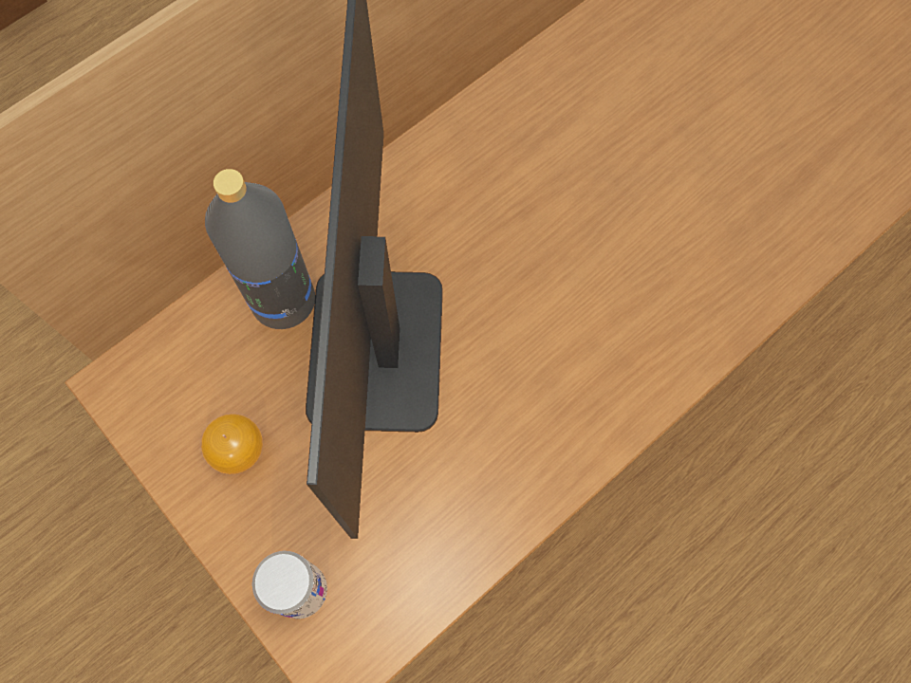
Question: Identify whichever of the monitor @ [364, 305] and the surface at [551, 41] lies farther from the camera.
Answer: the surface at [551, 41]

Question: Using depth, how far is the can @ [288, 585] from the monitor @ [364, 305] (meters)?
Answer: 0.31 meters

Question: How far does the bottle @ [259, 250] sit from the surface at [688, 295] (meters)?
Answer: 0.58 meters

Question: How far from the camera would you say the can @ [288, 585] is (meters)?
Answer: 0.96 meters

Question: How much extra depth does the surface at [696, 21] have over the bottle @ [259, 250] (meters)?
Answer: 0.39 meters

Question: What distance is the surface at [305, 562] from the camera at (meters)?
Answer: 0.97 meters

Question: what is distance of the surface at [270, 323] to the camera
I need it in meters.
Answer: 1.17 meters

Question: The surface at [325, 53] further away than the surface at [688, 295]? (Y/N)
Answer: Y

